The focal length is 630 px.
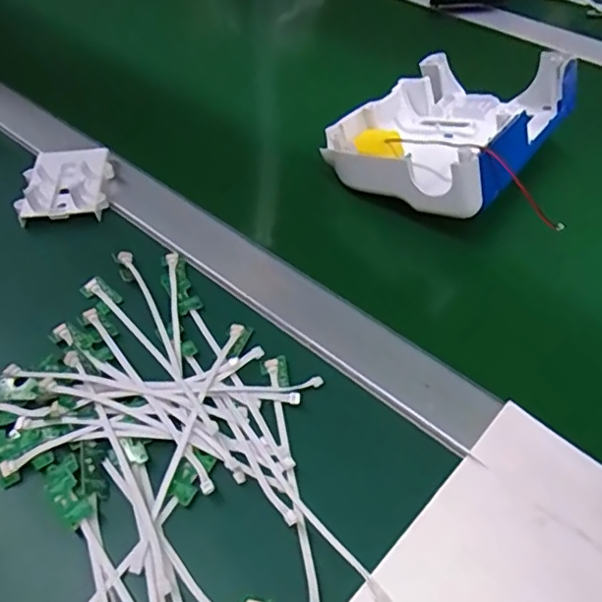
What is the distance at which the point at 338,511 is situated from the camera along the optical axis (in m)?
0.335

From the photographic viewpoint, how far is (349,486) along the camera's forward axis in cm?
34.4

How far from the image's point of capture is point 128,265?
0.445 metres

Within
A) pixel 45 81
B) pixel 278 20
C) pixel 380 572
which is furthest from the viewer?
pixel 45 81

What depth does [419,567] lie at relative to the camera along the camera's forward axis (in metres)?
0.316

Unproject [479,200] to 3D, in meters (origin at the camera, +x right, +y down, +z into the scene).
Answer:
(0.121, -0.068, 0.423)

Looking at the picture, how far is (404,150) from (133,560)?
361 mm

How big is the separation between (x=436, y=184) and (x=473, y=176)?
67 mm

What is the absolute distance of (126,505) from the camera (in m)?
0.342

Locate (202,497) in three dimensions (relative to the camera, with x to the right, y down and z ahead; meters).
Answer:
(-0.054, 0.107, 0.340)

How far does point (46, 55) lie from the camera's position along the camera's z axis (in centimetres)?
99.3

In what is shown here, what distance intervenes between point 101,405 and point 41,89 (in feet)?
2.693

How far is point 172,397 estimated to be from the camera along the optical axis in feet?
1.223

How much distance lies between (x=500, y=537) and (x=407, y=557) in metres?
0.050

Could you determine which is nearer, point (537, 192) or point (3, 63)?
point (537, 192)

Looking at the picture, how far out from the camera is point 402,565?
0.317 m

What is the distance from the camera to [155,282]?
438 mm

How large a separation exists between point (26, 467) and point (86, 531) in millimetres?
56

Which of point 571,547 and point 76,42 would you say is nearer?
point 571,547

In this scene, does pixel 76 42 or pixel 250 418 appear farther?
pixel 76 42

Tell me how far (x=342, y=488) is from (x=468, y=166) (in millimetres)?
221

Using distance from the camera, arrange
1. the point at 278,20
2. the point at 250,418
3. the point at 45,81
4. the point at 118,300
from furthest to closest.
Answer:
the point at 45,81 → the point at 278,20 → the point at 118,300 → the point at 250,418

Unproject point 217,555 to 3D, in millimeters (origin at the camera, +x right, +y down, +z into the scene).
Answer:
(-43, 131, 322)
